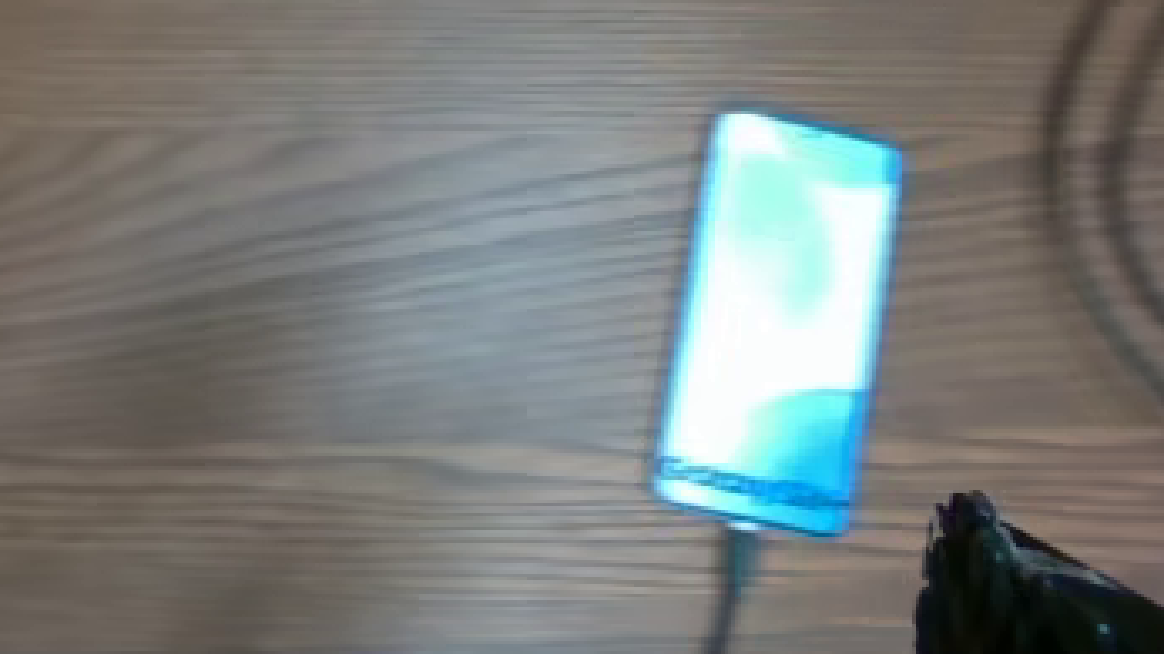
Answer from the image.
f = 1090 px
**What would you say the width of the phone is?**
7.8 cm.

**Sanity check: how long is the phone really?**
15.9 cm.

